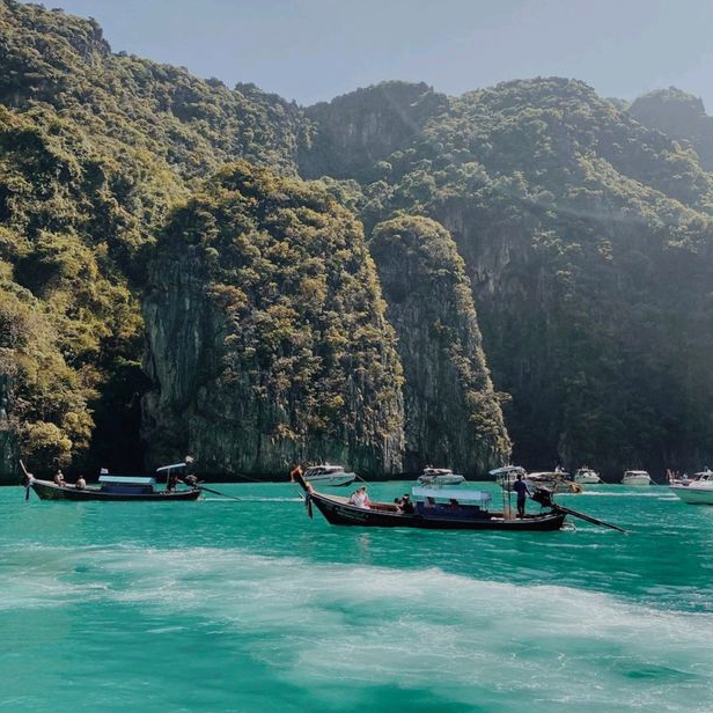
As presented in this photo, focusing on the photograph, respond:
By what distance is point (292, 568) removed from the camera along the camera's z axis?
954 inches

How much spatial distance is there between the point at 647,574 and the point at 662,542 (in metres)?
9.04

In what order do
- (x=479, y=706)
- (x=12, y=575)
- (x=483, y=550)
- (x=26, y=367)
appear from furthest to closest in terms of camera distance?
1. (x=26, y=367)
2. (x=483, y=550)
3. (x=12, y=575)
4. (x=479, y=706)

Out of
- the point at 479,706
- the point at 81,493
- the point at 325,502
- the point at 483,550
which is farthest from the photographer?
the point at 81,493

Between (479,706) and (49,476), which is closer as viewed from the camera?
(479,706)

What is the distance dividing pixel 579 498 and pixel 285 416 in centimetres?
3167

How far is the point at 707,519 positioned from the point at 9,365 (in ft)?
187

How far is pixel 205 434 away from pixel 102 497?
2675 cm

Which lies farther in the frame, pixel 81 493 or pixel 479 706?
pixel 81 493

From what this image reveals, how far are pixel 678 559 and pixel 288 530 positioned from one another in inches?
677

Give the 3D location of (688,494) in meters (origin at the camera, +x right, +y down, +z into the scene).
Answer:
(23.25, 9.70, 51.45)

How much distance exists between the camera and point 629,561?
26500mm

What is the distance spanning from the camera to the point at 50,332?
239ft

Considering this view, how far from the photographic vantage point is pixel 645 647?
1543 cm

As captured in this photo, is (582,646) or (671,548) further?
(671,548)

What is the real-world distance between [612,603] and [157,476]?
6158 centimetres

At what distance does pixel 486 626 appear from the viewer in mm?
17056

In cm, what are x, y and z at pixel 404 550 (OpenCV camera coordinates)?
(189, 763, 2882)

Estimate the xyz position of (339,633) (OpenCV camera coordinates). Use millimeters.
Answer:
(-376, 6197, 16373)

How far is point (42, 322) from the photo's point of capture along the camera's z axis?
71.8 meters

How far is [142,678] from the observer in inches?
525

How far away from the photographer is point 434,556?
27.4 meters

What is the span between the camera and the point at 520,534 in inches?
1364
